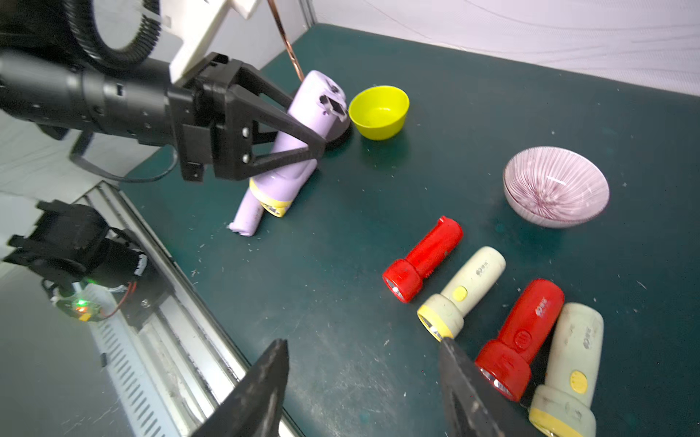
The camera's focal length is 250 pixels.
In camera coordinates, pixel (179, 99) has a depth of 16.6 centimeters.
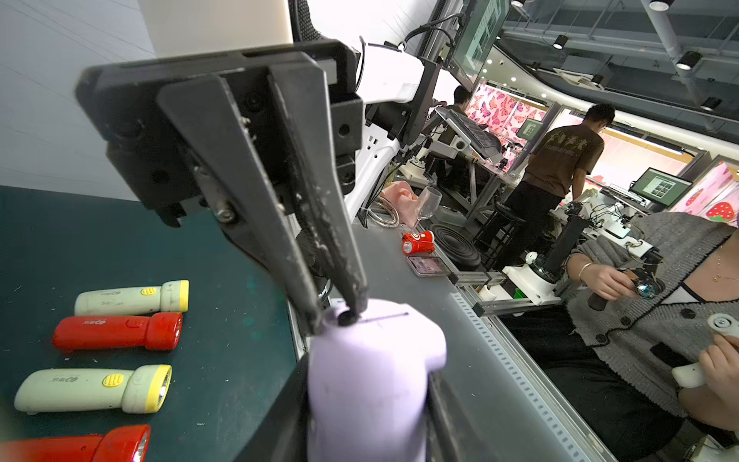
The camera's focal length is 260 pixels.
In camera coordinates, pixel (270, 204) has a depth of 8.5 centimeters.
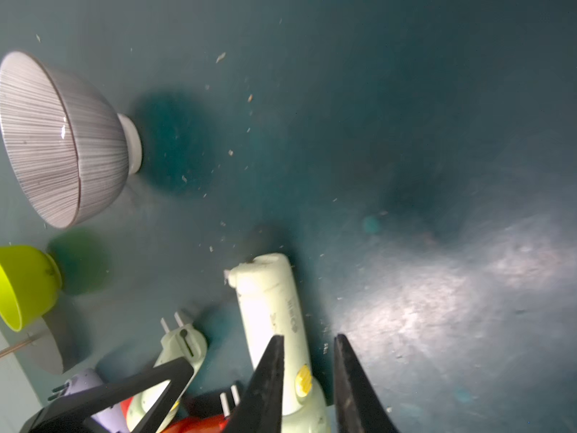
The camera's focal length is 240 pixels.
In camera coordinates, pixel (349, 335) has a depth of 15.9 centimeters.
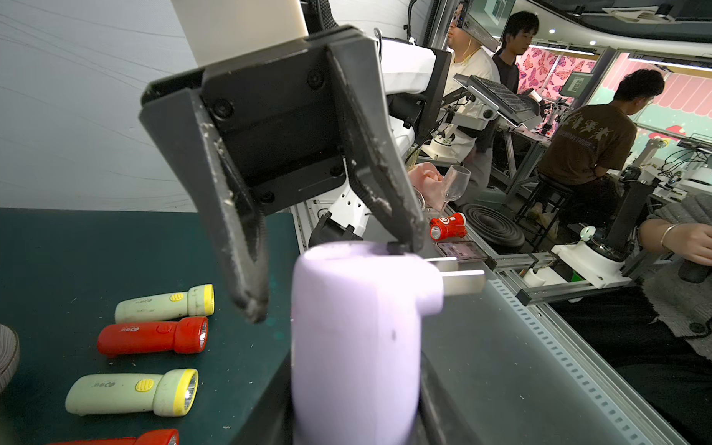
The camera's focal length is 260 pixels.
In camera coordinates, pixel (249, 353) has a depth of 39.1 centimeters.
